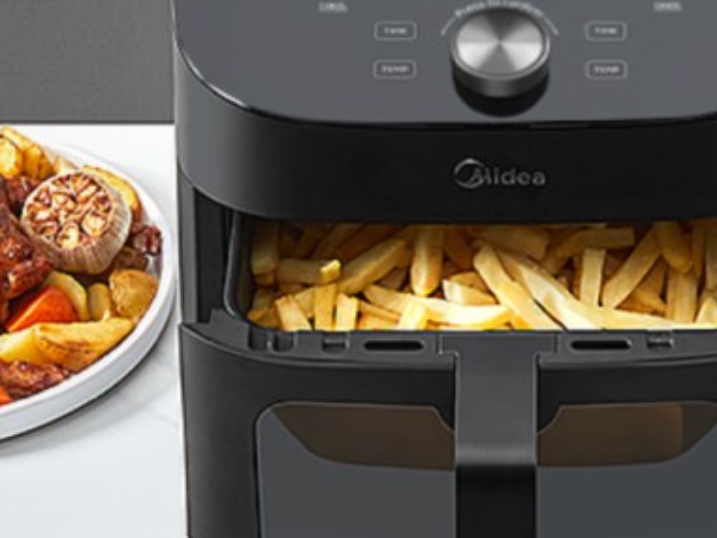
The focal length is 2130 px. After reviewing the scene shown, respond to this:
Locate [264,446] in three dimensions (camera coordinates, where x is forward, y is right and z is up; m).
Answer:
(1.25, -0.05, -0.10)

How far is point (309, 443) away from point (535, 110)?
9.3 inches

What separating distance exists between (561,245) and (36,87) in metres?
2.38

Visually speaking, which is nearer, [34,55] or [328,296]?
[328,296]

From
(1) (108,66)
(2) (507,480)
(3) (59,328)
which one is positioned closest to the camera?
(2) (507,480)

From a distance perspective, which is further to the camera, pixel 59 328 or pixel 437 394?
pixel 59 328

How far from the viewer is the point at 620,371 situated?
117 cm

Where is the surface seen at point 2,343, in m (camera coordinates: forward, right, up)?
(1.85, -0.30, -0.06)

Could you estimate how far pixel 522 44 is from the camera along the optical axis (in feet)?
3.94

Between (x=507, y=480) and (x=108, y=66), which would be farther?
(x=108, y=66)

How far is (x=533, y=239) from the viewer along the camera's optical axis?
1327 mm

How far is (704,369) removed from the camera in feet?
3.89

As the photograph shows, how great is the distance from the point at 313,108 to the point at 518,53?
0.12m

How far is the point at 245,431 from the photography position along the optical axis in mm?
1238

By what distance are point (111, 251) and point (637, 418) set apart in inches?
32.6

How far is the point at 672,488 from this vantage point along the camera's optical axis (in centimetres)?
124

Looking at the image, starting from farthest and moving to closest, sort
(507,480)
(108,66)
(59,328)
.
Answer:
1. (108,66)
2. (59,328)
3. (507,480)

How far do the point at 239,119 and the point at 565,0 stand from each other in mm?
197

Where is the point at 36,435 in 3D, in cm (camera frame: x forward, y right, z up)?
(181, -27, -14)

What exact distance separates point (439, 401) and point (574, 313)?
13 centimetres

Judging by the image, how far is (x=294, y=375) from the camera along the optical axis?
1.20 metres

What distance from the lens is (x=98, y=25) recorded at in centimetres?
353

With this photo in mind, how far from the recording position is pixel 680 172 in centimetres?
121
